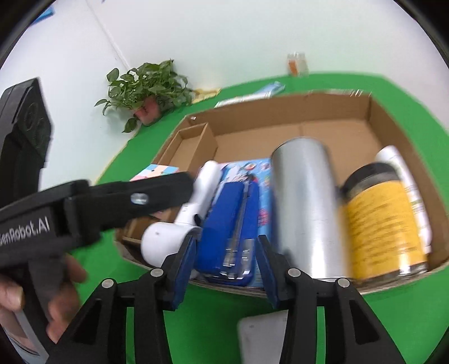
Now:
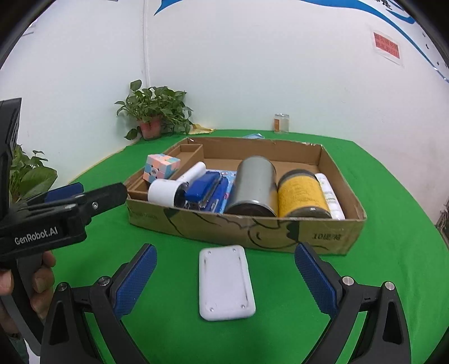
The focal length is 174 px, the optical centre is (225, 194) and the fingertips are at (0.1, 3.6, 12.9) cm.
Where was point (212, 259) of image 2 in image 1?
[256, 336]
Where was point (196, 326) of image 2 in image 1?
out of view
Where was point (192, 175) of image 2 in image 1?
[202, 196]
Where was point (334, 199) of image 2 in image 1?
[418, 201]
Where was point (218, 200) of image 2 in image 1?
[251, 241]
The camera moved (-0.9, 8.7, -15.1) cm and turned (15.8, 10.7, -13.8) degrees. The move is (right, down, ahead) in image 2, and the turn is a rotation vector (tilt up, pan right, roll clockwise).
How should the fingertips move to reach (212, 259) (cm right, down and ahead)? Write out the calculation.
Match in image 1: (256, 336)
Lens distortion: too large to triangulate
Depth ≈ 24.0 cm
Right of the camera ≈ -1.9 cm
Down from the camera ≈ 9.4 cm
Offset = (right, down, depth) − fingertips = (-1.9, 9.4, 24.0) − (0.1, 3.6, 12.9) = (-2.0, 5.8, 11.1) cm
Would the fingertips close on that exact spot? no
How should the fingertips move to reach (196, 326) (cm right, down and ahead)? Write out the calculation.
Match in image 1: out of view, so can't triangulate
Depth ≈ 17.5 cm
Right of the camera ≈ -3.7 cm
Down from the camera ≈ 17.0 cm
Offset = (right, down, depth) − fingertips = (-3.7, 17.0, 17.5) − (0.1, 3.6, 12.9) = (-3.8, 13.4, 4.6) cm
Would the fingertips close on that exact spot? no
